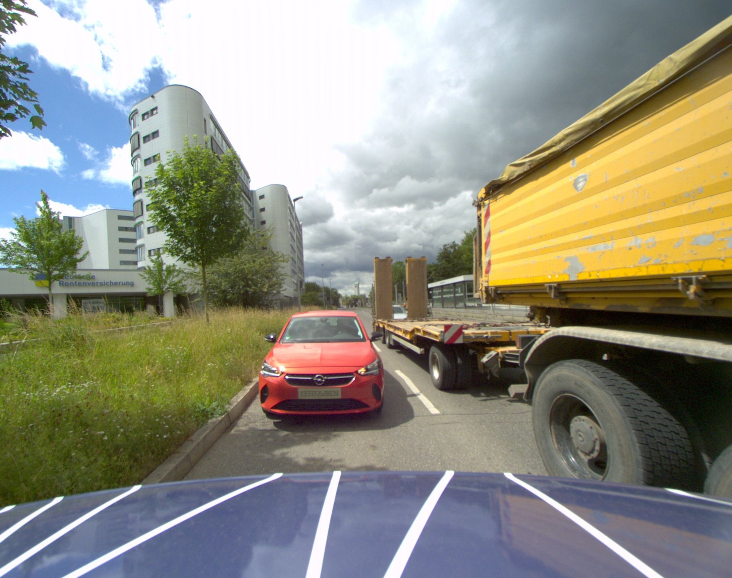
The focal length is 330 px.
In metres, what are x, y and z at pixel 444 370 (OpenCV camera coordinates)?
(1.23, 1.31, 5.38)

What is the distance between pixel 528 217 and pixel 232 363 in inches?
230

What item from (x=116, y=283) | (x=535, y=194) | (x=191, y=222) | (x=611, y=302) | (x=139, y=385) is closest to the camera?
(x=611, y=302)

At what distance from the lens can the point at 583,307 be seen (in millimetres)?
2348

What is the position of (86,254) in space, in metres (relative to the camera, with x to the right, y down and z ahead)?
(-14.24, -1.74, 15.85)

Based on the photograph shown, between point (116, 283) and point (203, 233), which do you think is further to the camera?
point (116, 283)

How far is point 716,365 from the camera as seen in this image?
1.98 metres

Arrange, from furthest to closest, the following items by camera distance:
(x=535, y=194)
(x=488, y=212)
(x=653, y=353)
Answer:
1. (x=488, y=212)
2. (x=535, y=194)
3. (x=653, y=353)

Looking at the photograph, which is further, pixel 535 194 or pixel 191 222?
pixel 191 222

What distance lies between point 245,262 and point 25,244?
10.1 meters

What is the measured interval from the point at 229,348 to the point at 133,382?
218 cm

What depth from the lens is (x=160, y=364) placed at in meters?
5.58

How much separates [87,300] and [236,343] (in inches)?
1682

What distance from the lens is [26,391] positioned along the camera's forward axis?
4481 millimetres

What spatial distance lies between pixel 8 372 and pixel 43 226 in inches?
532

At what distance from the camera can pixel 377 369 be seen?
4.48m

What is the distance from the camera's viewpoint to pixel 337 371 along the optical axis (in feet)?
13.7

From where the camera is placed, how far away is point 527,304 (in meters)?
2.81

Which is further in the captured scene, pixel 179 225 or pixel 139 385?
pixel 179 225

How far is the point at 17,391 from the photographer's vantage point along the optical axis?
457 centimetres

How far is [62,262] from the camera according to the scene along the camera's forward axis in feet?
50.0

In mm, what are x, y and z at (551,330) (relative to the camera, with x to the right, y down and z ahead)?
(1506, 352, 2862)

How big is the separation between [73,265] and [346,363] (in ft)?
57.7
